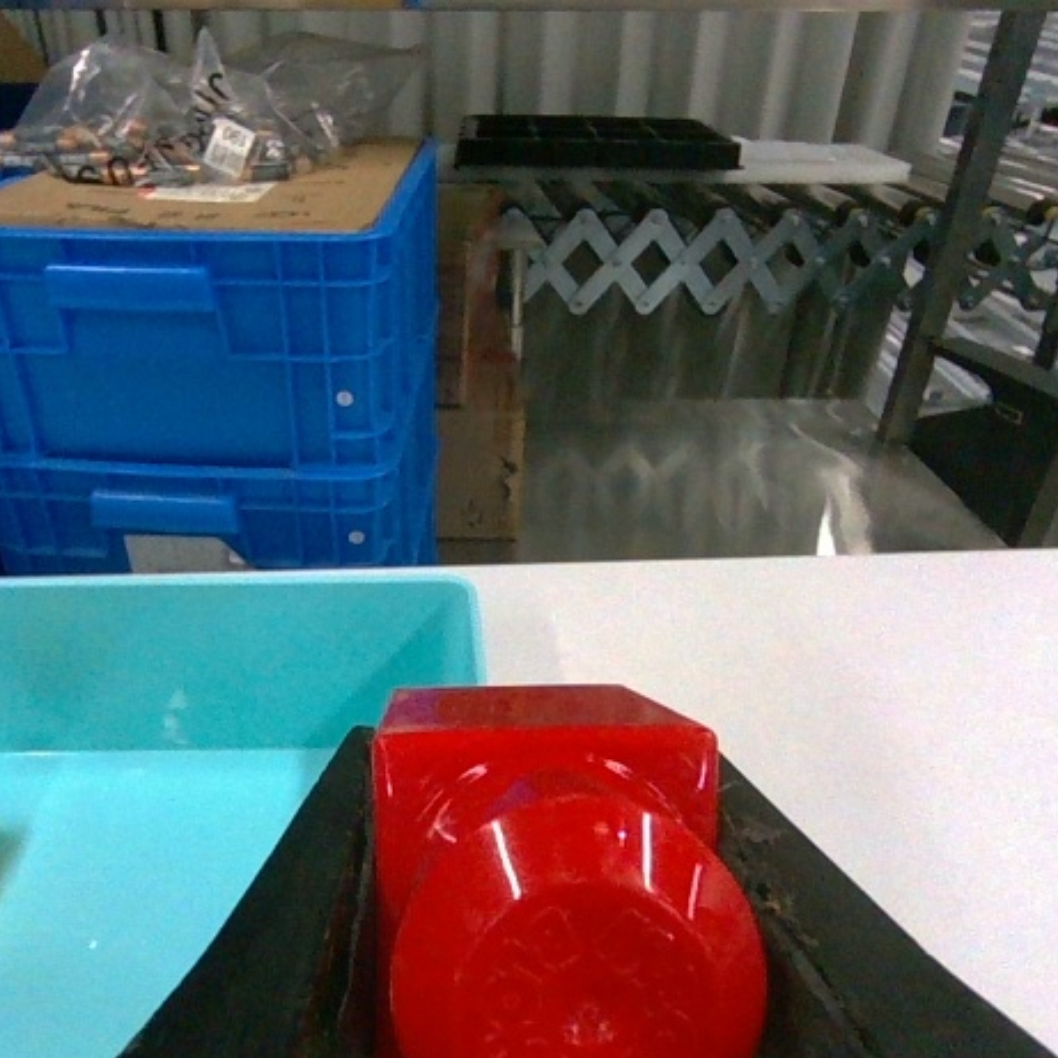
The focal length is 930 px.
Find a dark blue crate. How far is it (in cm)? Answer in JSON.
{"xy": [122, 345], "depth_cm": 60.2}
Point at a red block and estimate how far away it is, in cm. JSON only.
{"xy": [570, 946], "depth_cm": 6.5}
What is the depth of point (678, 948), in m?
0.065
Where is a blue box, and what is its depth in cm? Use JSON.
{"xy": [86, 701], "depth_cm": 44.8}
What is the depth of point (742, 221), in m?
1.461
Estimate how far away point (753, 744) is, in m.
0.488
